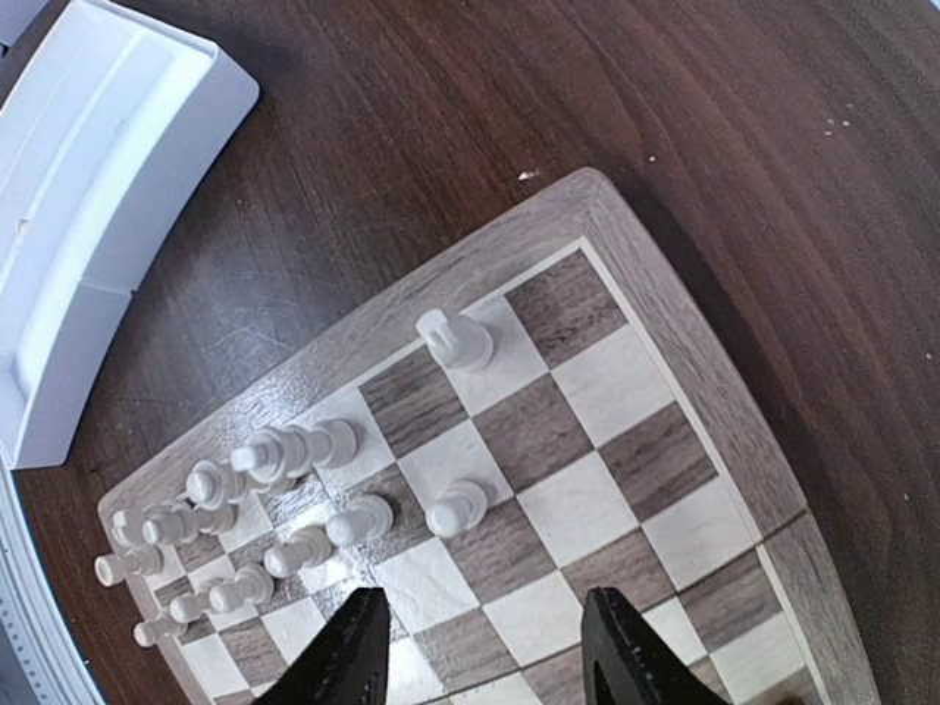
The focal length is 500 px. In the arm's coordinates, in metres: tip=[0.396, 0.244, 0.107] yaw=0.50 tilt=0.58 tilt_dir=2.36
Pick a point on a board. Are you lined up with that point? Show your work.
Board: at (580, 507)
Where the gripper would land: (521, 540)
Error right in the image ≈ 0.020 m
Error up in the image ≈ 0.011 m
Image right, in the arm's axes = (cos(yaw), sin(yaw)) = (cos(0.50), sin(0.50)) = (0.878, 0.479)
Image up, in the arm's axes = (-sin(yaw), cos(yaw)) = (-0.479, 0.878)
Move = error right × image right + error up × image up = 0.020 × (0.878, 0.479) + 0.011 × (-0.479, 0.878) = (0.012, 0.019) m
Target = tip + move = (0.396, 0.244) + (0.012, 0.019) = (0.408, 0.263) m
Length of the move = √(0.012² + 0.019²) = 0.022 m
Lined up (within 0.02 m)? 0.022 ≥ 0.02, so no
